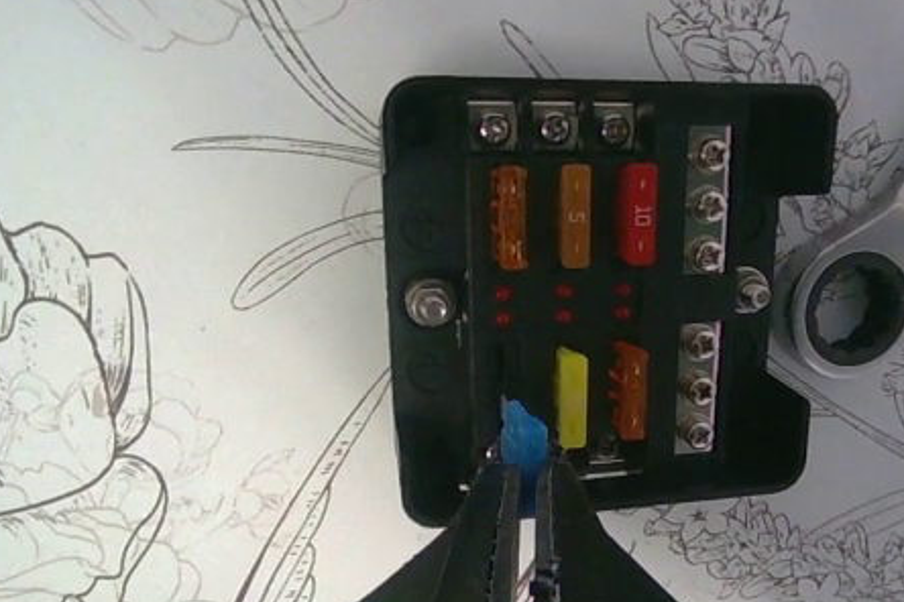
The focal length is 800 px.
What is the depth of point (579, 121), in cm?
15.1
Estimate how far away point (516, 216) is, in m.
0.15
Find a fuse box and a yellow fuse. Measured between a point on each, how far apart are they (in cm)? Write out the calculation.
Fuse box: pixel (581, 228), depth ≈ 15.0 cm
Yellow fuse: pixel (573, 367), depth ≈ 15.8 cm
Offset in the image plane ≈ 2.6 cm
Depth offset = 15.8 - 15.0 = 0.8 cm
Total distance = sqrt(offset in the image plane^2 + depth offset^2) = sqrt(2.6^2 + 0.8^2) = 2.7 cm
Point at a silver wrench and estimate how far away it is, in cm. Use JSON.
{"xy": [888, 245], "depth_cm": 19.1}
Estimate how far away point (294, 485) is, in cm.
18.6
